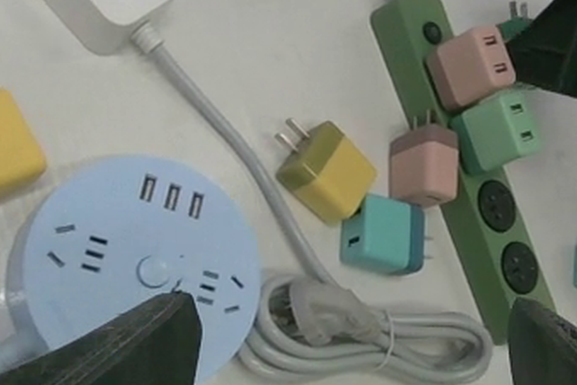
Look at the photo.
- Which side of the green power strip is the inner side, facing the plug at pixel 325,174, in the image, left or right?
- Left.
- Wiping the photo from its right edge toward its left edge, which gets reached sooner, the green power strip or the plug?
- The green power strip.
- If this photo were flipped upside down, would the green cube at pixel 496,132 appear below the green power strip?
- Yes.
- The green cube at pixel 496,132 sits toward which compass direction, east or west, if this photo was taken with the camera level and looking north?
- East.
